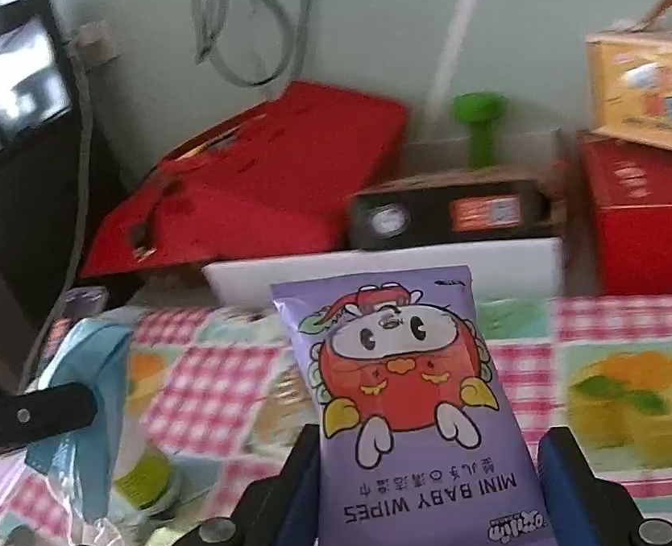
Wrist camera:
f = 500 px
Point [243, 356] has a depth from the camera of 19 in.
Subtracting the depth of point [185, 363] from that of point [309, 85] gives 8 in.
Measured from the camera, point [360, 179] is 22 in away.
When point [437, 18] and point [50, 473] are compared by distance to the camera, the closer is point [50, 473].
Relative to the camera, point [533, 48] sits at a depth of 24 in.
